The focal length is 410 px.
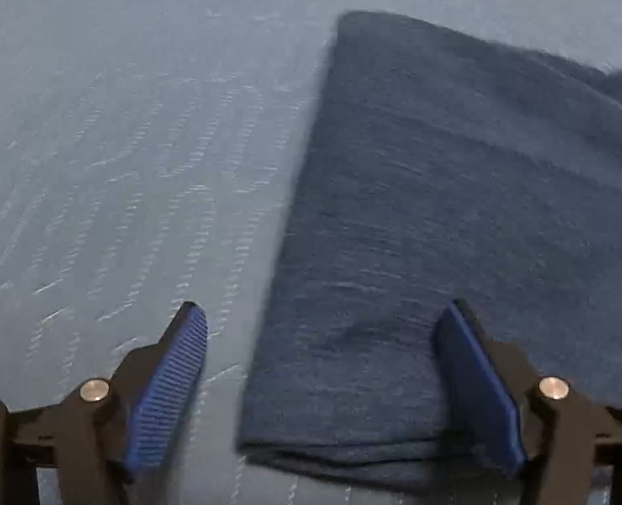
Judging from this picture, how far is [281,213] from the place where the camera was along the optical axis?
0.142 metres

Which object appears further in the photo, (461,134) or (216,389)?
(461,134)

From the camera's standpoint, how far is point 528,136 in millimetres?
154

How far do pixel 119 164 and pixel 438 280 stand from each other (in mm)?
131

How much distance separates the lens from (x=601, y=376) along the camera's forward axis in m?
0.103

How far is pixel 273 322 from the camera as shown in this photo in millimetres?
119

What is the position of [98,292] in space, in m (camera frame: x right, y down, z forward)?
(-0.074, 0.016, 0.127)

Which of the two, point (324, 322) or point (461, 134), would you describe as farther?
point (461, 134)

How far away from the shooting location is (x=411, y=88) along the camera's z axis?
164mm

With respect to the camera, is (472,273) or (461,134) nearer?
(472,273)

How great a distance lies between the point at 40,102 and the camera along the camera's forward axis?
170 millimetres

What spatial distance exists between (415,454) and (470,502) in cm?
2.5

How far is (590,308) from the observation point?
0.115 meters

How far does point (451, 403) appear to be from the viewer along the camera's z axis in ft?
0.333

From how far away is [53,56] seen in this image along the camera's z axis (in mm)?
189

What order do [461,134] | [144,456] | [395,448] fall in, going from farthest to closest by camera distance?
1. [461,134]
2. [395,448]
3. [144,456]

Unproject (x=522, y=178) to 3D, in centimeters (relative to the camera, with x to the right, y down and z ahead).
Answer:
(8.4, -2.7, 14.3)

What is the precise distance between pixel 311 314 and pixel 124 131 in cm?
11.7

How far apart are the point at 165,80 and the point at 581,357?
210 mm

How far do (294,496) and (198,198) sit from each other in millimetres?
106

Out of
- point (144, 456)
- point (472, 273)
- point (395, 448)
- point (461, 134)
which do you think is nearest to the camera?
point (144, 456)

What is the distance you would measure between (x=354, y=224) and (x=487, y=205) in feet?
0.165

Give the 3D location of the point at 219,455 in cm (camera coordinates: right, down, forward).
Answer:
(-2.6, 5.8, 10.3)
